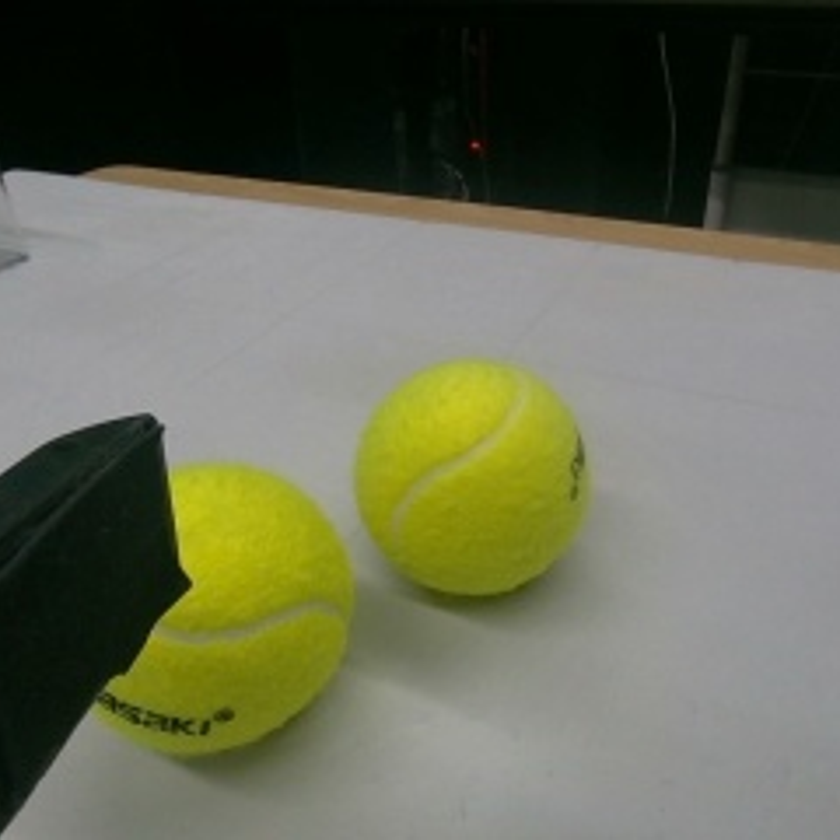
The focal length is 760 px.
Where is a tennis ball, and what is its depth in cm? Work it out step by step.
Location: (232, 670)
Endpoints: (194, 755), (284, 482)
Span in the image = √((284 − 194)² + (755 − 482)²) = 287 px
Real span ≈ 6.1 cm
Depth = focal length × real span ÷ span in the image = 760 × 6.1 ÷ 287 = 16.2 cm
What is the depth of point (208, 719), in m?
0.156
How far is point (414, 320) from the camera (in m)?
0.374
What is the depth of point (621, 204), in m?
1.633
